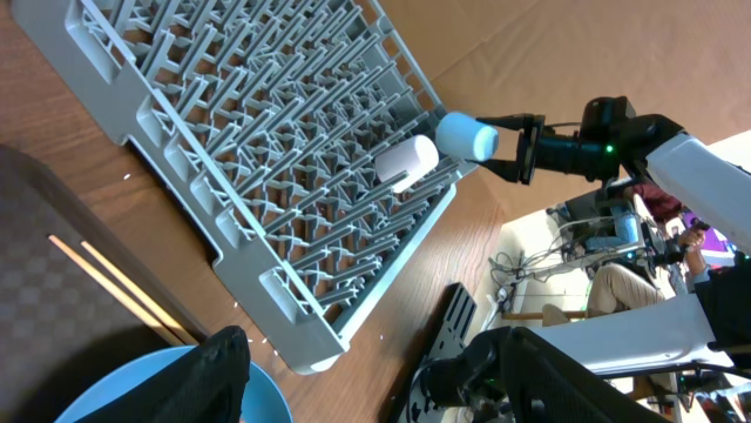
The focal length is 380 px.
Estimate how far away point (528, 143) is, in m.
0.56
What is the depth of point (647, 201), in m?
2.20
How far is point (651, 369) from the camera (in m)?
0.37
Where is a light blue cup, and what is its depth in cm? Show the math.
Location: (465, 136)
Opposite edges: (438, 127), (494, 150)
Span in the image = √((494 - 438)² + (150 - 127)²) = 61 px
Physical span ≈ 10.0 cm
Distance = focal length · physical span / span in the image = 380 · 10.0 / 61 = 62.3 cm
